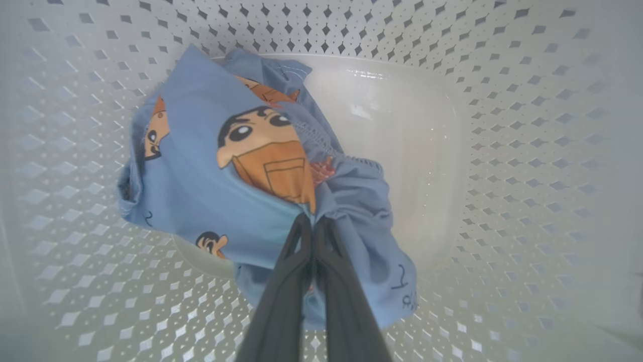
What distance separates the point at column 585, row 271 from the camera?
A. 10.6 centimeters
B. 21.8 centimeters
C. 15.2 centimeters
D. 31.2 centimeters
A
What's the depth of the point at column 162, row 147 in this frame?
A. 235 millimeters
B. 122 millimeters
B
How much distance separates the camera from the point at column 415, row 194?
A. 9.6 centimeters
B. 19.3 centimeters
B
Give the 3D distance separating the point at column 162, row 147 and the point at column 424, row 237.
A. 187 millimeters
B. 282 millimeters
A
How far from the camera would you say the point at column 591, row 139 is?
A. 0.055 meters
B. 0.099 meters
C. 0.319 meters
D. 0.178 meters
B
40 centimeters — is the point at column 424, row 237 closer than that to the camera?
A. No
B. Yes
B
